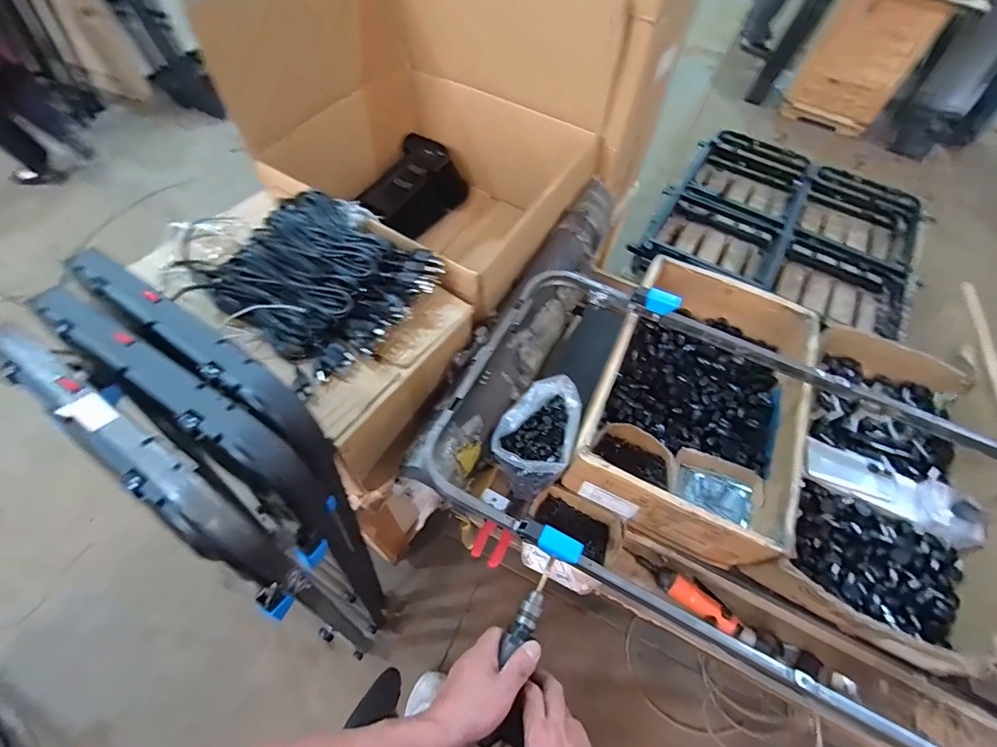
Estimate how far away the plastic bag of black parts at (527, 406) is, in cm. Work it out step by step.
Edge pixels: (578, 391), (501, 469)
True span ≈ 20.0 cm
Span in pixels = √((578 − 501)² + (469 − 391)²) = 110 px
Focal length ≈ 440 px
Depth = focal length × true span / span in pixels = 440 × 20.0 / 110 = 80.0 cm
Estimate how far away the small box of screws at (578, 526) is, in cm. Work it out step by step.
Edge pixels: (529, 509), (617, 555)
True span ≈ 17.8 cm
Span in pixels = √((617 − 529)² + (555 − 509)²) = 99 px
Depth = focal length × true span / span in pixels = 440 × 17.8 / 99 = 79.1 cm
